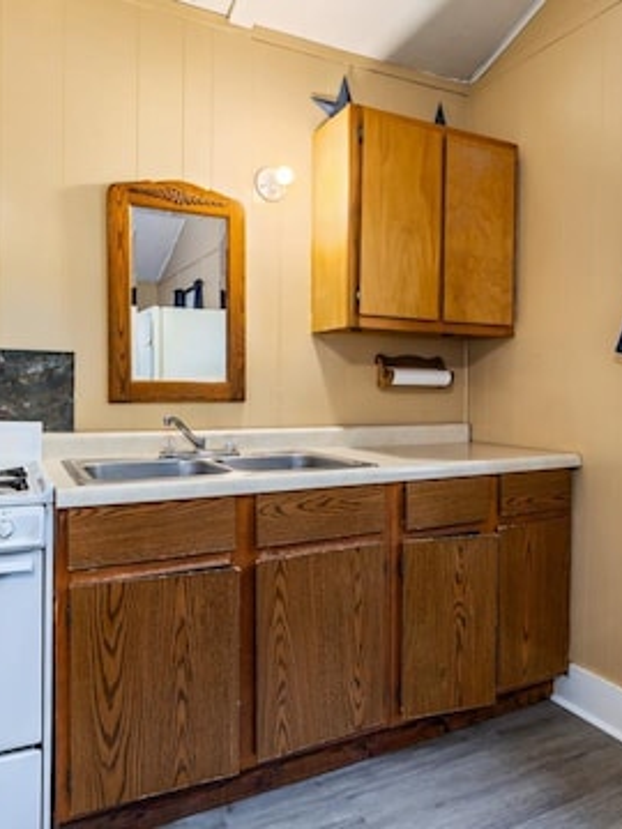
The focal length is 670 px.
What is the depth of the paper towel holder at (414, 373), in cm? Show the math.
Endpoints: (377, 371), (454, 373)
Real span ≈ 33.1 cm
Span in the image = sqrt((454 - 377)^2 + (373 - 371)^2) = 77 px
Distance from the camera = focal length * real span / span in the image = 670 * 33.1 / 77 = 288.0 cm
